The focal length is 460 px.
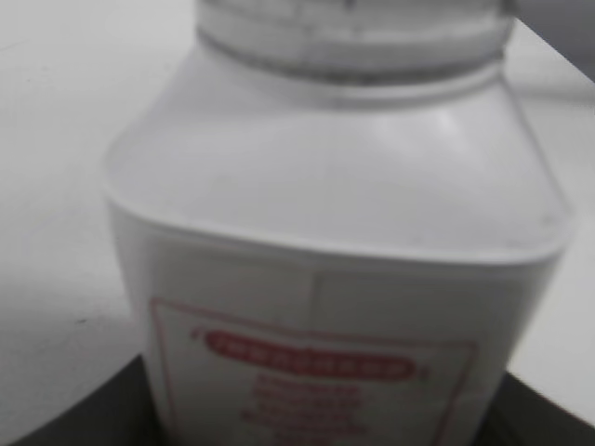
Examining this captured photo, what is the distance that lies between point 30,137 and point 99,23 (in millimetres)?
148

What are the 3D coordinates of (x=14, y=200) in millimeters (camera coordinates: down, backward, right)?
(-3, -167, -103)

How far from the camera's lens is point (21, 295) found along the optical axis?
0.13 metres

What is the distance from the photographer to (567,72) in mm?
329

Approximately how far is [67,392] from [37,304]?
0.03m

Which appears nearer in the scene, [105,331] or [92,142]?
[105,331]

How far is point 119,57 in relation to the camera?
273mm

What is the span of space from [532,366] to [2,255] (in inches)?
6.51

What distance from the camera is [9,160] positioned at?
18.6 cm

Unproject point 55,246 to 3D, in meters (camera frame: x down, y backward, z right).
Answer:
(0.013, -0.151, -0.079)

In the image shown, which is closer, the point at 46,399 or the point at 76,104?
the point at 46,399

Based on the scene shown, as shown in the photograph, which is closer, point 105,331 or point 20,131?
point 105,331

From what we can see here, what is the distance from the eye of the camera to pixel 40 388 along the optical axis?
0.11 meters

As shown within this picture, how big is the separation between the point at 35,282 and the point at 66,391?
4.1 cm

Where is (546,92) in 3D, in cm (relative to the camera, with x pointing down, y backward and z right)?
(-7.5, -30.0, 16.2)

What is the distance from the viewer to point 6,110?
0.712ft

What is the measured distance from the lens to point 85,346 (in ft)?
0.41

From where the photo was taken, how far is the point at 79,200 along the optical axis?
170mm

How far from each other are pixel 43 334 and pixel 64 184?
0.230 ft

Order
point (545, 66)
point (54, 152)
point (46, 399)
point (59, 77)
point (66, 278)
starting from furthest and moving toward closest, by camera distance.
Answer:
point (545, 66) > point (59, 77) > point (54, 152) > point (66, 278) > point (46, 399)

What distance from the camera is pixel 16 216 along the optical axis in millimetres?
161

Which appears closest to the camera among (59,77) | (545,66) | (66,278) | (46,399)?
(46,399)
